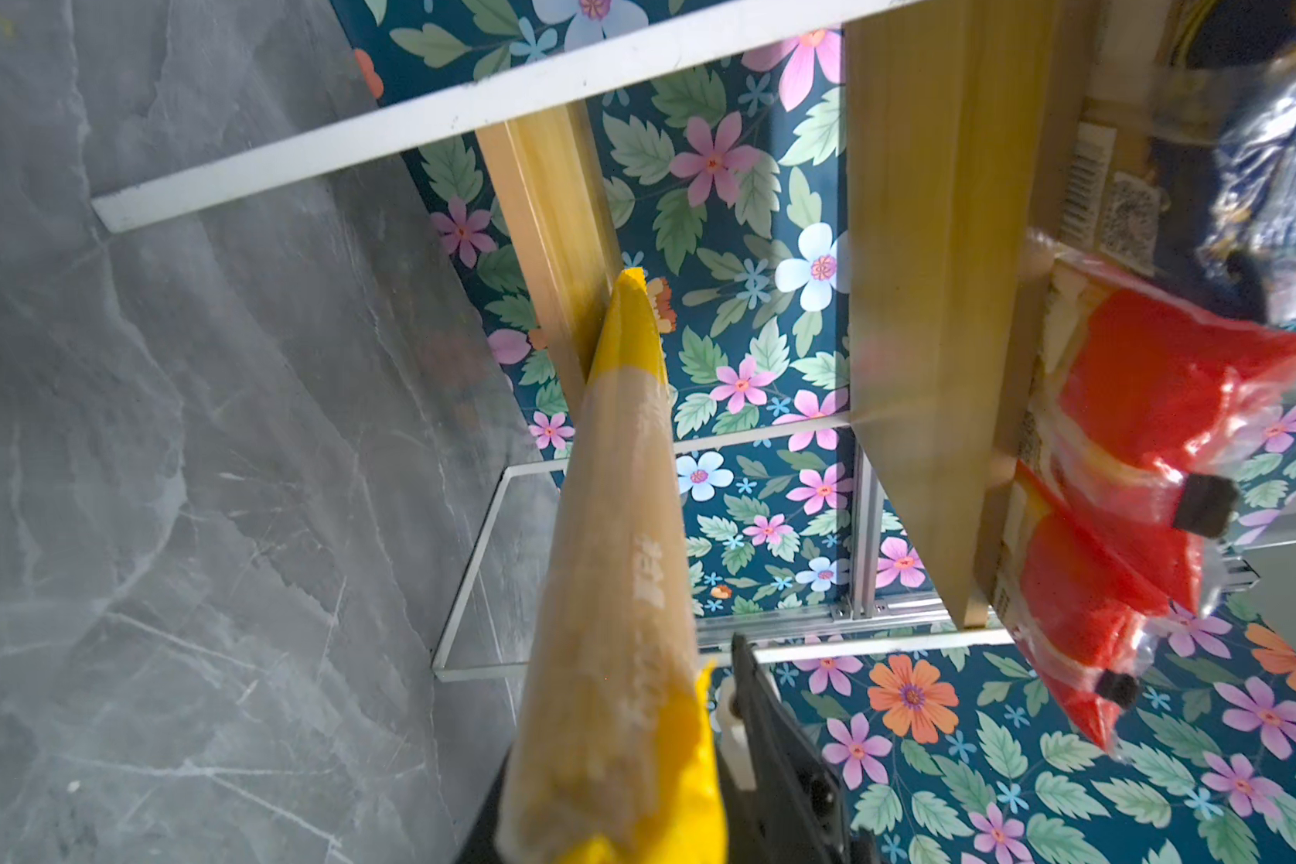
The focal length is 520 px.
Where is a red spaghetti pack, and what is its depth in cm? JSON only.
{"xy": [1165, 381], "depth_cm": 14.2}
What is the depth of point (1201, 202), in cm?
12.3
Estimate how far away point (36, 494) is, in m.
0.164
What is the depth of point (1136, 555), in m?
0.167
